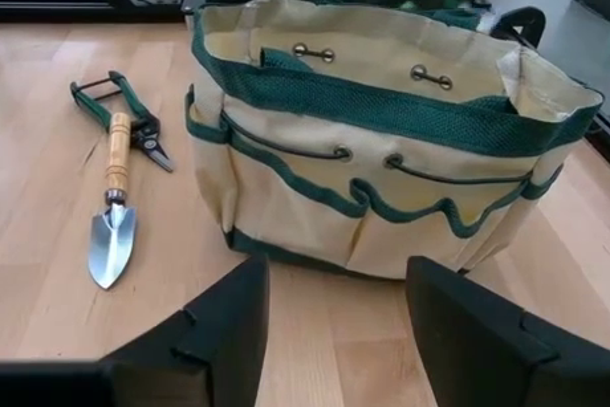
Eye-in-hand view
Q: What's the approach distance from the fingertips to the cream gardening bag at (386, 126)? (Unit: mm) Roughly is fine.
A: 96 millimetres.
Q: Exercise: find the lateral displacement from the fingertips to the cream gardening bag. (Unit: mm) Roughly is fine.
A: Right 26 millimetres.
Q: my fingertips and the wooden-handled trowel, less than 500 millimetres apart? Reply YES or NO.
A: YES.
